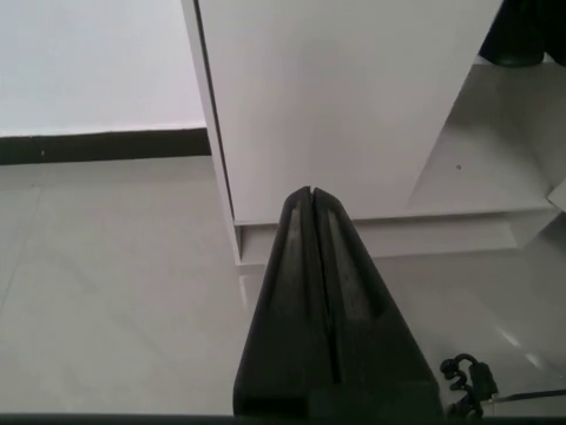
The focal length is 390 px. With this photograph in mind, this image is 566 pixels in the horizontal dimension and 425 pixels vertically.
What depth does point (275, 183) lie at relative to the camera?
403 mm

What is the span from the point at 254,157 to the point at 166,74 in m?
0.248

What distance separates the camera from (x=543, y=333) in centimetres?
50.8

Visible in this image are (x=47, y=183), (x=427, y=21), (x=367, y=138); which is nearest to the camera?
(x=427, y=21)

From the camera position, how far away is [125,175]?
2.019 feet

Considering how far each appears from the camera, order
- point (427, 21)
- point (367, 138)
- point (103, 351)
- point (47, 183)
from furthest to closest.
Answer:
1. point (47, 183)
2. point (103, 351)
3. point (367, 138)
4. point (427, 21)

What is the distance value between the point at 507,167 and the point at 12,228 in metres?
0.696

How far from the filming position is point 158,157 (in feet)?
2.072

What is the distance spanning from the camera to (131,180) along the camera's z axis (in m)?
0.610

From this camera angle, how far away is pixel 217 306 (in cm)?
51.1

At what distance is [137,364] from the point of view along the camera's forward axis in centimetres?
46.7

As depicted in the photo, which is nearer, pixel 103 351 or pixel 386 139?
pixel 386 139

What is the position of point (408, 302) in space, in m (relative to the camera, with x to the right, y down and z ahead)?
(0.171, 0.124, 0.526)

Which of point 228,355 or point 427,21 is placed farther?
point 228,355

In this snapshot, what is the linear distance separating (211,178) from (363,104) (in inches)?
13.56

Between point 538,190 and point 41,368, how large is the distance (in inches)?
25.49

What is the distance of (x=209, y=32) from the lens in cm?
26.6

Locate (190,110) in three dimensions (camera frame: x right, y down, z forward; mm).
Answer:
(-140, -153, 574)

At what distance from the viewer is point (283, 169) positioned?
0.388 metres

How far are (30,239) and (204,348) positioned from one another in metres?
0.310

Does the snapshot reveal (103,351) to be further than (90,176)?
No

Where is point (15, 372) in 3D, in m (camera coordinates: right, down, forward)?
(-0.326, 0.195, 0.456)

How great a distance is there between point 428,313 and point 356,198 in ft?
0.667
